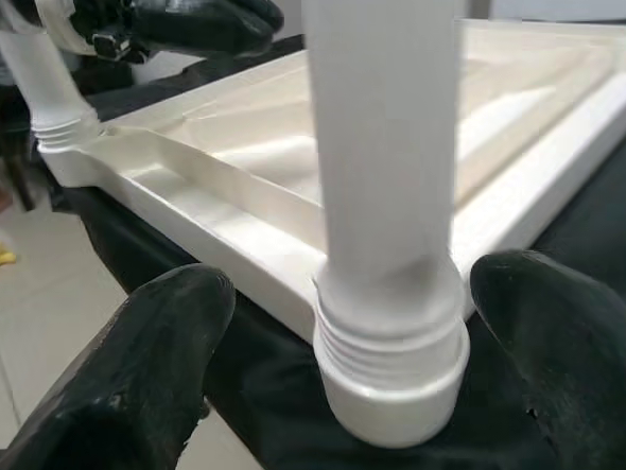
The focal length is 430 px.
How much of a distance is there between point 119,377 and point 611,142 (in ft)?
0.980

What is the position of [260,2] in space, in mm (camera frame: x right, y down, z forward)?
(-29, -130, 240)

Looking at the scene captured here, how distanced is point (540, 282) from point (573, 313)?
0.010 meters

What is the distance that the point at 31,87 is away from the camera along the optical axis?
1.005 feet

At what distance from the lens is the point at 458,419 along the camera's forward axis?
0.138 meters

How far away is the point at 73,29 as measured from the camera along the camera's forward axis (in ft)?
0.727

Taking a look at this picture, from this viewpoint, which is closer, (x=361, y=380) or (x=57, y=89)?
(x=361, y=380)

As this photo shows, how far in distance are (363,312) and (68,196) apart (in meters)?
0.297

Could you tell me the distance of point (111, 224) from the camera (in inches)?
11.01

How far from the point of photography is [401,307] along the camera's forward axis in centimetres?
11.4

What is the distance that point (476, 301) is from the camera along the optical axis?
0.323 ft

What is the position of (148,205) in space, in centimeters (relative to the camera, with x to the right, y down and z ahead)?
(-9.8, -1.8, 25.7)

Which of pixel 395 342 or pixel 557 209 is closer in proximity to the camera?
pixel 395 342

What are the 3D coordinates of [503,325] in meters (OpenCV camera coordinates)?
(0.040, 0.019, 0.089)

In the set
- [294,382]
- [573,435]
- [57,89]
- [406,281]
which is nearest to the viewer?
[573,435]

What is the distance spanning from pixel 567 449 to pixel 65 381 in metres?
0.078

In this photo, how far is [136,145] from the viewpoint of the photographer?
1.070 ft

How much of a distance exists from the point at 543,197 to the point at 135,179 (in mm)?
267

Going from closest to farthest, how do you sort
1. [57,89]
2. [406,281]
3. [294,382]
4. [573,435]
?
1. [573,435]
2. [406,281]
3. [294,382]
4. [57,89]

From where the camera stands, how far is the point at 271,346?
181mm

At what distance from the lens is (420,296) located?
4.43 inches

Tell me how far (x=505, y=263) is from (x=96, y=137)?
32.3cm
